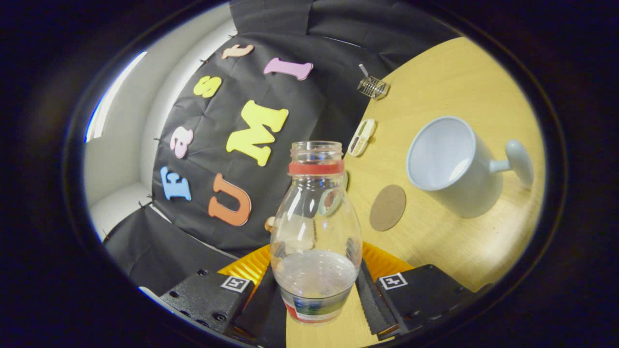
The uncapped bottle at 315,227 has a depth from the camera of 83 mm.
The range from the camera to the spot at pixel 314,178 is 86 mm.
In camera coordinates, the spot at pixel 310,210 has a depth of 85 mm.
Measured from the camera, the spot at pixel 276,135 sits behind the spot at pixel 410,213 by 574 mm.
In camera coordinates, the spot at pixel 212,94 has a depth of 733 mm.
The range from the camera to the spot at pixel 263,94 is 737 mm.
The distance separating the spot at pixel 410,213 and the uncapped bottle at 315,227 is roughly 183 mm.
